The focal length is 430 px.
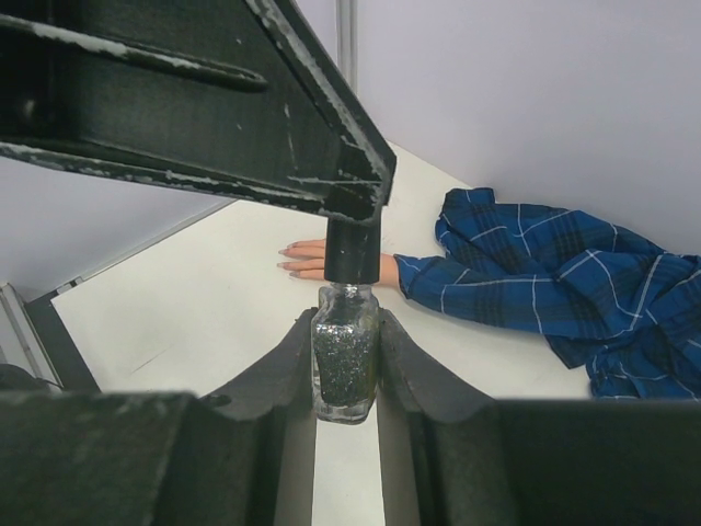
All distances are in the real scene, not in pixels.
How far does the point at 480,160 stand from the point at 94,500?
82.1 cm

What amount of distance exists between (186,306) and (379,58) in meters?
0.587

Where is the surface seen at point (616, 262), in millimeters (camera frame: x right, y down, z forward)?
(338, -7, 542)

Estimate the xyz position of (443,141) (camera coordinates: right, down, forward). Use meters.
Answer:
(0.177, -0.244, 0.825)

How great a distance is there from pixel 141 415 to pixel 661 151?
0.685m

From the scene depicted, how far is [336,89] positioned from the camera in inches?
3.52

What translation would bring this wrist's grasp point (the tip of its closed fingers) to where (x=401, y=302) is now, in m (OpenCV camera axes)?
(0.077, 0.035, 0.500)

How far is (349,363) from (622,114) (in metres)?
0.621

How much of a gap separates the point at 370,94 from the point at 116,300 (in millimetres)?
632

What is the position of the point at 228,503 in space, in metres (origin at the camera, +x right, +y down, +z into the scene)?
(-0.014, 0.027, 0.048)

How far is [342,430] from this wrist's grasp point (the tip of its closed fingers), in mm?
415

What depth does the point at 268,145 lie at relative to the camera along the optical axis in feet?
0.303

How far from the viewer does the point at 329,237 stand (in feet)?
0.390

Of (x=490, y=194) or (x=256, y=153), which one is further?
(x=490, y=194)

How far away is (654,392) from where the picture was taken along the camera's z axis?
1.751 ft

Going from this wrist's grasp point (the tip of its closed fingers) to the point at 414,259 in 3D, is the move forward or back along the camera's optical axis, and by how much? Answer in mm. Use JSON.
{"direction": "forward", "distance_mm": 493}

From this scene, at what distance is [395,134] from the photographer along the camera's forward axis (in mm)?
917

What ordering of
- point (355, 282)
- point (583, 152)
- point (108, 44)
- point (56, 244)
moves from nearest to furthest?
1. point (108, 44)
2. point (355, 282)
3. point (583, 152)
4. point (56, 244)

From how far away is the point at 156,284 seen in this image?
26.74 inches

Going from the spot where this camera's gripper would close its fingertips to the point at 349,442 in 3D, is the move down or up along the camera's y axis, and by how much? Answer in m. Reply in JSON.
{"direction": "down", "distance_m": 0.192}

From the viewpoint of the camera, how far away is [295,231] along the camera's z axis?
0.755m

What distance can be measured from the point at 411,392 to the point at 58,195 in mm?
757

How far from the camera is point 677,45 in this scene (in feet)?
1.588

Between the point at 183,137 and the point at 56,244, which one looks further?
the point at 56,244

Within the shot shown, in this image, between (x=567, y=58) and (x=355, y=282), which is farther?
(x=567, y=58)

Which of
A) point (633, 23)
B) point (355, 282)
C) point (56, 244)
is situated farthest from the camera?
point (56, 244)

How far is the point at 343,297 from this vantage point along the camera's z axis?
115 millimetres
